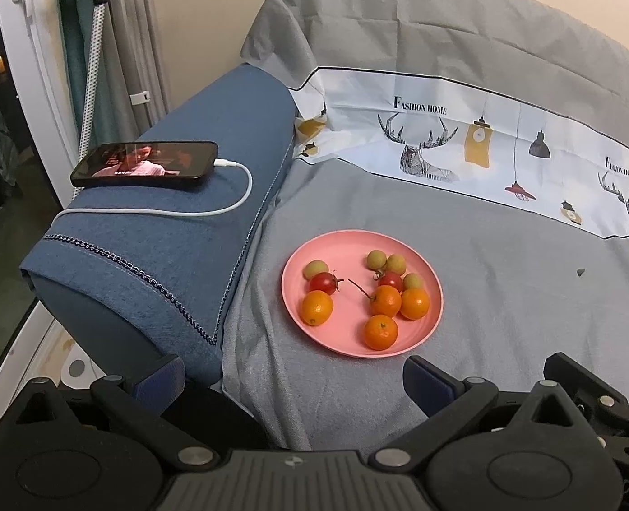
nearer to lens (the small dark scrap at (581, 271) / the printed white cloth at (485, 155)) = the small dark scrap
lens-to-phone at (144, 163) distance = 12.3 inches
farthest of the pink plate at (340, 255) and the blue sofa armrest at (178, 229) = the pink plate
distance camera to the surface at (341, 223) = 20.2 inches
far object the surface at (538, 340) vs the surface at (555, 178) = the surface at (555, 178)
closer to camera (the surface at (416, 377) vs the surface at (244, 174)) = the surface at (416, 377)
